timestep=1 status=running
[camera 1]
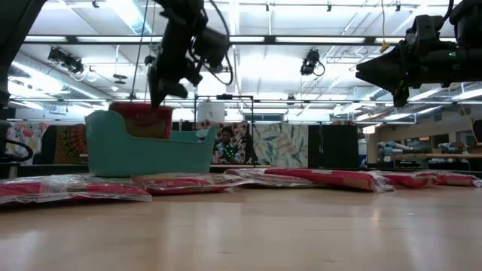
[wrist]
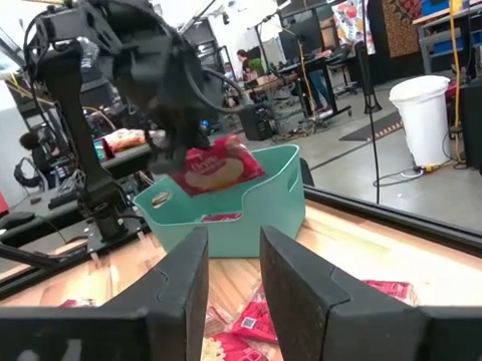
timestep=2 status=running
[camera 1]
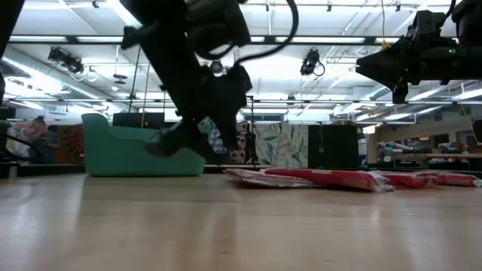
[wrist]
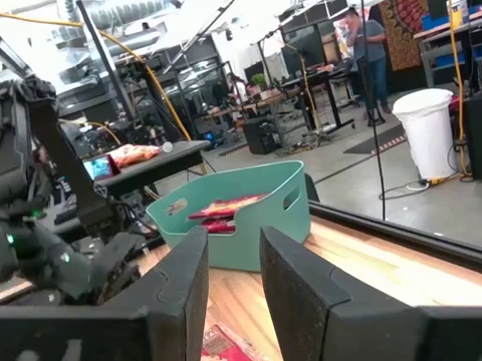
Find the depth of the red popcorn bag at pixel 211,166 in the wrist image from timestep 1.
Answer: That's 0.5 m.
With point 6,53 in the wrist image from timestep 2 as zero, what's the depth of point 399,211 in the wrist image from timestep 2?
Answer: -0.5 m, approximately.
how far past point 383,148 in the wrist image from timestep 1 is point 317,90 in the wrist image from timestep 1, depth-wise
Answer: Roughly 1.2 m farther from the camera.
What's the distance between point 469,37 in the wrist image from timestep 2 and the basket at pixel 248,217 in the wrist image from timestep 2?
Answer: Best guess: 2.8 m.
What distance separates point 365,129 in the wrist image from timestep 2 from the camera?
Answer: That's 4.4 m.
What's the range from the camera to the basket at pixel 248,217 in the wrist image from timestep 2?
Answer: Estimated at 0.5 m.
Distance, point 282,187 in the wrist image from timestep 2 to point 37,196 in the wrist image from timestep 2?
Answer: About 0.3 m.
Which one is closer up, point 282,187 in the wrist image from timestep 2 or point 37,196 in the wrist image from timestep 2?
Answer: Point 37,196 in the wrist image from timestep 2 is nearer.
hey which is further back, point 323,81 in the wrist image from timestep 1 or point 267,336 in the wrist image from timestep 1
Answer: That's point 323,81 in the wrist image from timestep 1.
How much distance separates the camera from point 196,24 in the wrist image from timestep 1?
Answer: It's roughly 4.9 m from the lens.
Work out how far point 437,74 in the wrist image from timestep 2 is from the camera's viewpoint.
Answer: 3.9 m from the camera.
